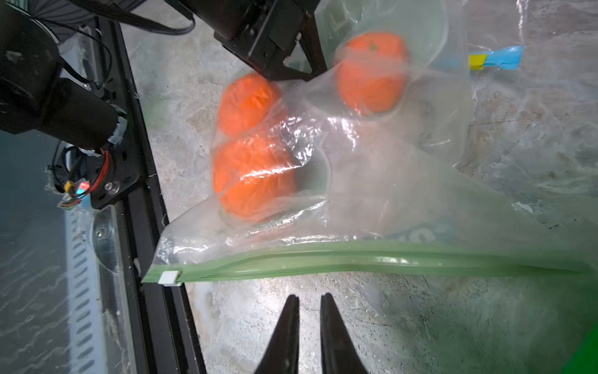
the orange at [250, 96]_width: 2.3 inches
